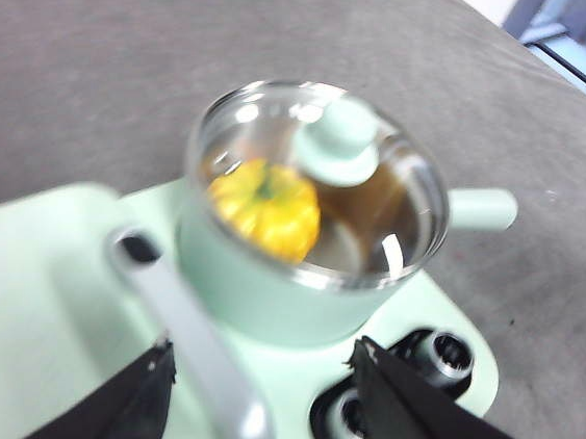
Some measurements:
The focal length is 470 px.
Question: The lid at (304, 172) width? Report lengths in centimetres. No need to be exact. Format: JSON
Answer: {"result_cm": 11}

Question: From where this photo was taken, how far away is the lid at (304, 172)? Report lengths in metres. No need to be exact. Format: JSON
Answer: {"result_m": 0.26}

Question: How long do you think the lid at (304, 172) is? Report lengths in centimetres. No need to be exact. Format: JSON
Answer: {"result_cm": 15}

